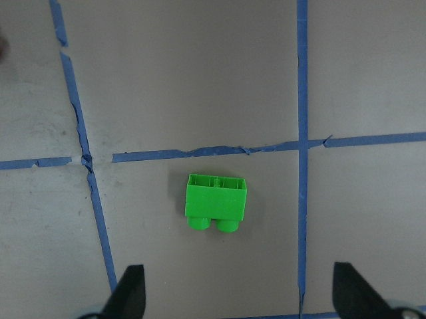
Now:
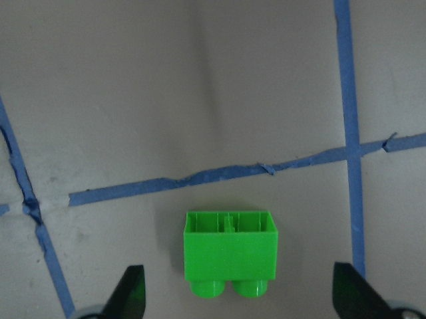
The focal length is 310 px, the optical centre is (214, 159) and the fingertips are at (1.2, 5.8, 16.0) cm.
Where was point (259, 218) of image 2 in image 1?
[237, 182]
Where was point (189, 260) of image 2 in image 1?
[188, 202]
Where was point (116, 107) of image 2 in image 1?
[150, 100]
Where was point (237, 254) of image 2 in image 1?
[219, 202]
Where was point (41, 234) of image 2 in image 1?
[91, 179]
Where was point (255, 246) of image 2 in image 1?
[232, 197]
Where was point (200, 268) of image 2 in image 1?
[195, 208]
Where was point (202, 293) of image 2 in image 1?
[195, 226]
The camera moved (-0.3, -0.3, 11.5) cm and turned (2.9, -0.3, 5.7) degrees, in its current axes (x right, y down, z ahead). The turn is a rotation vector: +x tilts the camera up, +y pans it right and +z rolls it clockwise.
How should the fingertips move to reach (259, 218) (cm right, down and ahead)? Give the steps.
In image 1: (237, 182)
Lens distortion: small
With the camera's turn undone = (237, 182) rotated by (-2.9, 0.3, -5.7) degrees = (242, 195)
Shift in y = 195 - 218 = -23 px
Pixels from centre = 195 - 159 = 36 px
Depth = (focal length · move down - pixels from centre · move ahead) / shift = (310 · (-0.3) - 36 · 11.5) / (-23) = (-93 - 414) / (-23) = -507 / (-23) = 22.0 cm
Right of the camera = (x - centre x) · depth / focal length = (259 - 214) · 22.0 / 310 = 3.2 cm
Down from the camera = (y - centre y) · depth / focal length = (218 - 159) · 22.0 / 310 = 4.2 cm
From the fingertips = (right, down, depth) - fingertips = (3.2, 4.2, 22.0) - (1.2, 5.8, 16.0) = (2.0, -1.6, 6.0) cm
Between the fingers? no
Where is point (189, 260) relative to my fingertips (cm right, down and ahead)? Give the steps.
In image 1: (188, 202)
Lens distortion: small
With the camera's turn undone = (188, 202) rotated by (-2.9, 0.3, -5.7) degrees = (195, 220)
Shift in y = 220 - 260 = -40 px
Pixels from centre = 220 - 159 = 61 px
Depth = (focal length · move down - pixels from centre · move ahead) / shift = (310 · (-0.3) - 61 · 11.5) / (-40) = (-93 - 701.5) / (-40) = -794.5 / (-40) = 19.9 cm
Right of the camera = (x - centre x) · depth / focal length = (189 - 214) · 19.9 / 310 = -1.6 cm
Down from the camera = (y - centre y) · depth / focal length = (260 - 159) · 19.9 / 310 = 6.5 cm
From the fingertips = (right, down, depth) - fingertips = (-1.6, 6.5, 19.9) - (1.2, 5.8, 16.0) = (-2.8, 0.7, 3.9) cm
Between the fingers? no
